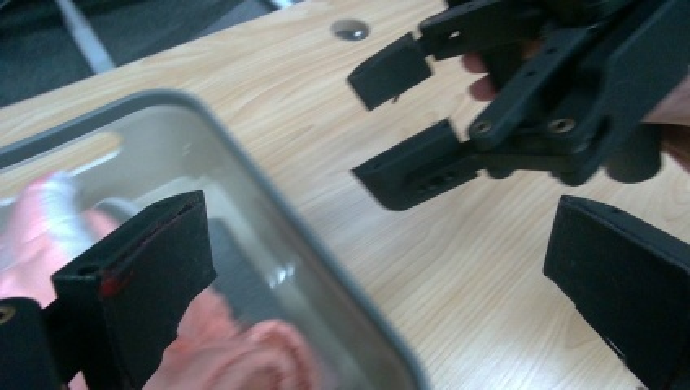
farther from camera: point (300, 31) or point (131, 77)?
Answer: point (300, 31)
Let me know the depth of point (277, 140).
Answer: 0.339 meters
Guess how far point (142, 148) is from the lens.
Answer: 0.259 meters
Quick one: depth of point (591, 337)?
Answer: 0.259 meters
Could you check if point (12, 125) is closer to the camera than 0.2 meters? (yes/no)
Answer: no
What is the distance between the camera and point (528, 99)?
Answer: 0.105 meters
Estimate, in the real 3D scene, the distance from point (131, 77) to point (277, 140).
Answer: 0.181 meters
